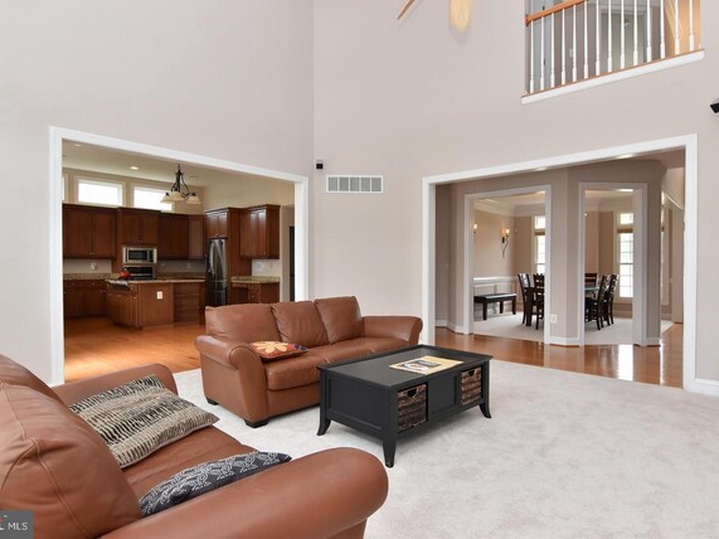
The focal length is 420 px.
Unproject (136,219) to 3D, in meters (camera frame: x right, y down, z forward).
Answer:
(-5.01, -1.12, 9.40)

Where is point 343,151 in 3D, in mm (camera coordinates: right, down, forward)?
(-239, -1684, 6062)

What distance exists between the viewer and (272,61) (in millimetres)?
5488

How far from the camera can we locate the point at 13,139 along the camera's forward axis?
3.50 meters

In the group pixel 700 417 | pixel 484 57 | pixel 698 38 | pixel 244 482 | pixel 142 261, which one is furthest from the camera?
pixel 142 261

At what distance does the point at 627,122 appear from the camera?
4432 millimetres

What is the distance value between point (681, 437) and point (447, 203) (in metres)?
5.53

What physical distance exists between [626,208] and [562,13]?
6.59 metres

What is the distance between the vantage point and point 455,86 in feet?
18.8

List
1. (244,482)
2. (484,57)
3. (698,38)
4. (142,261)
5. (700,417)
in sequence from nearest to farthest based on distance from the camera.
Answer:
(244,482) < (700,417) < (698,38) < (484,57) < (142,261)

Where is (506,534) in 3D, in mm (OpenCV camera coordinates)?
(641, 1156, 1868)

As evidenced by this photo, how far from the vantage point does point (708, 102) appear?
398 cm

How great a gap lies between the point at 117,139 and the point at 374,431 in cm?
364

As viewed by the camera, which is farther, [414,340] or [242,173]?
[242,173]

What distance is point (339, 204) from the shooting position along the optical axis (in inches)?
239

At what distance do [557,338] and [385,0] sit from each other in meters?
5.45

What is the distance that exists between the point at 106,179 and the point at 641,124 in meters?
9.77

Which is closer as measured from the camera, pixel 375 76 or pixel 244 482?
pixel 244 482

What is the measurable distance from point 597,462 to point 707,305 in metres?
2.46

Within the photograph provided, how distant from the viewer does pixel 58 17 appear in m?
3.71

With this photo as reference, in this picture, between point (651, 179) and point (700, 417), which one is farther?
point (651, 179)

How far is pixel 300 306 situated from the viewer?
4.02 metres

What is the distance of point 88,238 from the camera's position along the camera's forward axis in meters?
8.78
